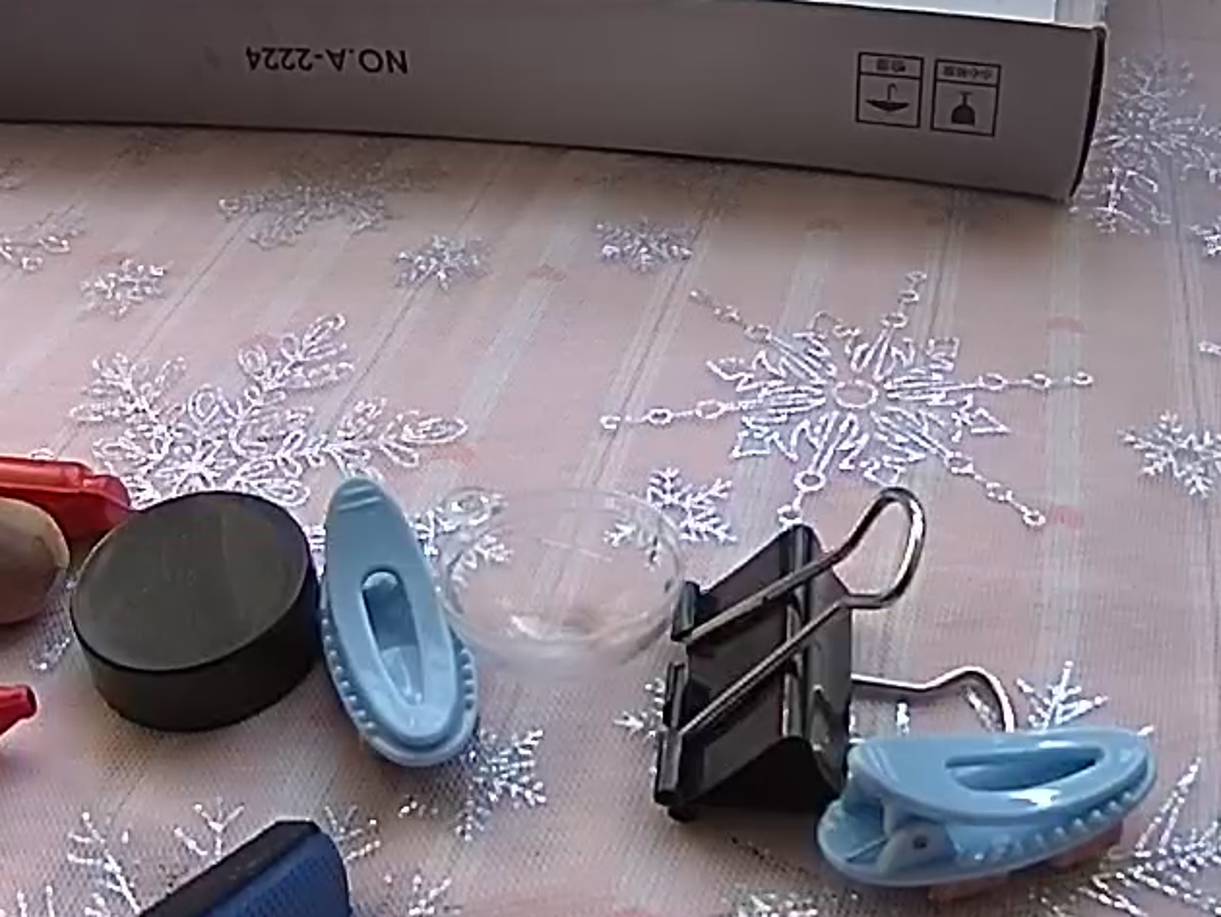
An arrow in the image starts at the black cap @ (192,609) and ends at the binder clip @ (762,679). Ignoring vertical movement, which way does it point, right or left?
right

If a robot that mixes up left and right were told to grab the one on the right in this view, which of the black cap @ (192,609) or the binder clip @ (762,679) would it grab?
the black cap

